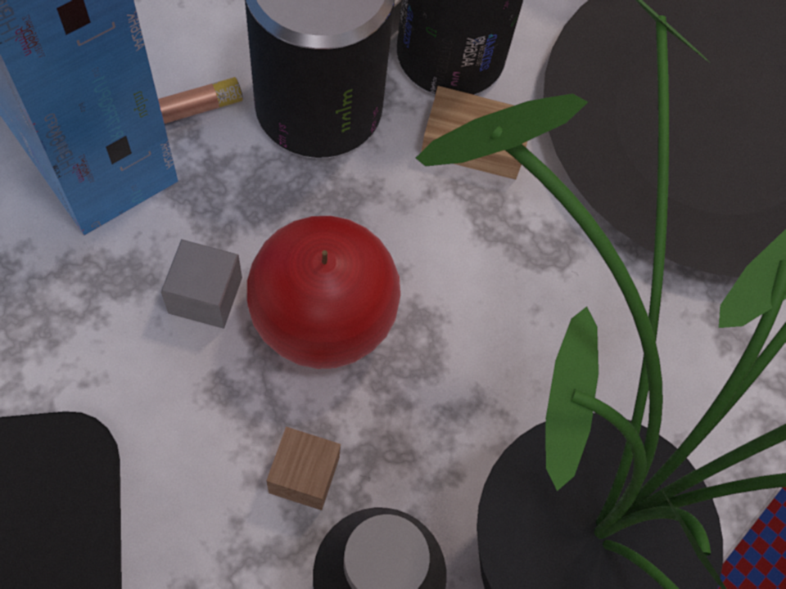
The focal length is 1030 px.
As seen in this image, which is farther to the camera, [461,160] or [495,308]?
[495,308]

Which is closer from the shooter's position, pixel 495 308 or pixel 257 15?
pixel 257 15

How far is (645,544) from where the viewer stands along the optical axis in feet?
1.37

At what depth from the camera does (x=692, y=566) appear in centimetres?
41.6

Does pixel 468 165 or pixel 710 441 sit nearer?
pixel 710 441

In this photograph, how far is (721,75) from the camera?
24.48 inches

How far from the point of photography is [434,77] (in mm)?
587

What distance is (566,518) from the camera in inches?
16.54

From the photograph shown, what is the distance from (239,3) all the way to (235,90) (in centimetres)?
7.3

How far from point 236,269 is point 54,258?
0.336 feet

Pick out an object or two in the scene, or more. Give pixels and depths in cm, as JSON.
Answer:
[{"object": "can", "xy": [318, 71], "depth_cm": 50.3}, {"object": "cube", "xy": [303, 468], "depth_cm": 48.5}]

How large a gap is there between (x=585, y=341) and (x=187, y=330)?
0.940 ft

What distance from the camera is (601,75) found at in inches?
24.01

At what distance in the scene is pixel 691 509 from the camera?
0.42 meters

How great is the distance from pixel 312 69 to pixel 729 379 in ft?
0.91

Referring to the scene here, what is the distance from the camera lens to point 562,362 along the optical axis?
300 mm

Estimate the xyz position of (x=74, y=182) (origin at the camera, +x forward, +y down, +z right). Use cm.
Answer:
(50.9, -5.5, -15.8)

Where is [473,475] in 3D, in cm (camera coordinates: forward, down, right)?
(51.8, 9.2, 4.1)
